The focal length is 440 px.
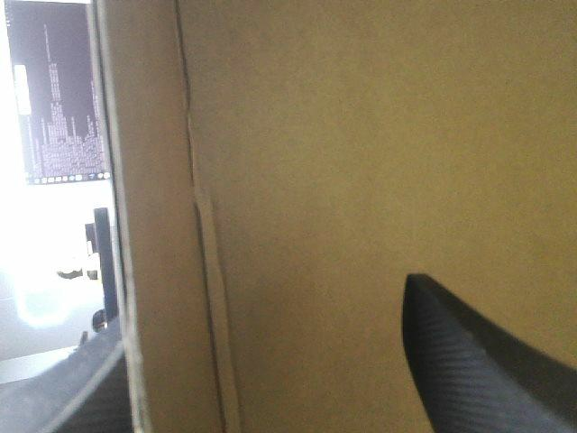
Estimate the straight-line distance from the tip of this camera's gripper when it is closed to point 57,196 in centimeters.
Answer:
270.4

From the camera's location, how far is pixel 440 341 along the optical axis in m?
0.095

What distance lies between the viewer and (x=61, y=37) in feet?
7.822

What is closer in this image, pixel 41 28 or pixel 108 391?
pixel 108 391

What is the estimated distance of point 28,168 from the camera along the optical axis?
246.9 cm

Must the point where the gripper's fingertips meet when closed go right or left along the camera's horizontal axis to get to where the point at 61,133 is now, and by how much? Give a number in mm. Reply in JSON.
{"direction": "left", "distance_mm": 1238}

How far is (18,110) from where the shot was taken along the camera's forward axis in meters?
2.394

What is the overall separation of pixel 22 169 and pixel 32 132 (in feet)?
0.683

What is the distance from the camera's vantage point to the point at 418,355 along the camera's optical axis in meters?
0.108

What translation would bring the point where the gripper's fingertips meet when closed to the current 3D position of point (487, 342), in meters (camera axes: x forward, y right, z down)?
(-0.037, 0.036, -0.004)

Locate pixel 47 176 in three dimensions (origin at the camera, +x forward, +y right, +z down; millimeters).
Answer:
(2514, -1327, -101)

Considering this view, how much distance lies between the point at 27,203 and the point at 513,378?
2786mm

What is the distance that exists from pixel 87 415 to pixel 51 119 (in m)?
2.729

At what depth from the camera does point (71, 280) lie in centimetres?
256.8

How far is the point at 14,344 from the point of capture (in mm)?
2509

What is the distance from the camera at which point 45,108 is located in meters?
2.436

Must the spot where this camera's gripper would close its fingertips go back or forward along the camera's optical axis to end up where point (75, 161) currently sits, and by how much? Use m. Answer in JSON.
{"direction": "forward", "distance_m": 2.432}

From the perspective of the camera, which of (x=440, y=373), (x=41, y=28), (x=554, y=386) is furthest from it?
(x=41, y=28)

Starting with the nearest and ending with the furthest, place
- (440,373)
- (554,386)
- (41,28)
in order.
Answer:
(554,386) → (440,373) → (41,28)

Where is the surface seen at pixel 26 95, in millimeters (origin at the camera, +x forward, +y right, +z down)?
(2390, -1370, -527)

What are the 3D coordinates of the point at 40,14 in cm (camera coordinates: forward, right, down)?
(232.5, -126.3, -92.8)

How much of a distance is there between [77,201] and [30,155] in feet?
1.122

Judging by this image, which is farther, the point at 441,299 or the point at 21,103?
the point at 21,103

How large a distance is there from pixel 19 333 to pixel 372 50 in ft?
9.540

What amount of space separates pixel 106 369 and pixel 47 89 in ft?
8.910

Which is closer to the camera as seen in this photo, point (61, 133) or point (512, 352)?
point (512, 352)

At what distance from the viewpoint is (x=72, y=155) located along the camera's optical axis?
99.97 inches
